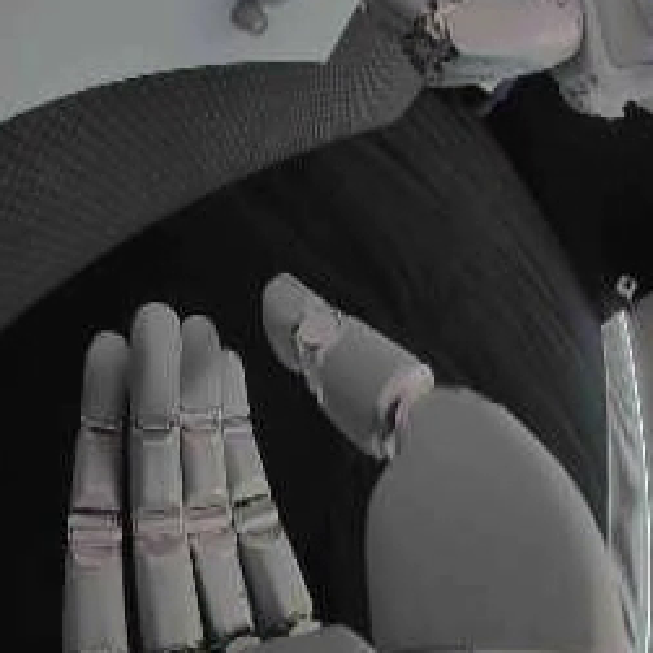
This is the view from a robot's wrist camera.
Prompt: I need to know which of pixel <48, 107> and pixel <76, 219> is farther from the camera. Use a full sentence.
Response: Given pixel <48, 107> and pixel <76, 219>, the farther one from the lens is pixel <76, 219>.

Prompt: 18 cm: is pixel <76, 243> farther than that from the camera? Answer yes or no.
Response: Yes.

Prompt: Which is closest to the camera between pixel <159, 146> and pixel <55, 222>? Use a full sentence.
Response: When pixel <159, 146> and pixel <55, 222> are compared by distance to the camera, the closer is pixel <55, 222>.

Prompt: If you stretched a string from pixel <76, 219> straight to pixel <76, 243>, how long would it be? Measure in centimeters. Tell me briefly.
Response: The 3D distance between pixel <76, 219> and pixel <76, 243> comes to 2.2 cm.

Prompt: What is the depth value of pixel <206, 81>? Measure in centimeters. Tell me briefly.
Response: Pixel <206, 81> lies at roughly 25.0 cm from the camera.

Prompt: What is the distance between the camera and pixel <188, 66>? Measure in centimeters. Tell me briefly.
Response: The z-distance from the camera to pixel <188, 66> is 21.9 cm.

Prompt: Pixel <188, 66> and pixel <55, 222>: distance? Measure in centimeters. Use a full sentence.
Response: In the real scene, pixel <188, 66> and pixel <55, 222> are separated by 12.6 cm, point to point.

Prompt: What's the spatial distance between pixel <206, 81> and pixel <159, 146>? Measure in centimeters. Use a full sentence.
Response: Pixel <159, 146> lies at a distance from pixel <206, 81> of about 5.5 cm.

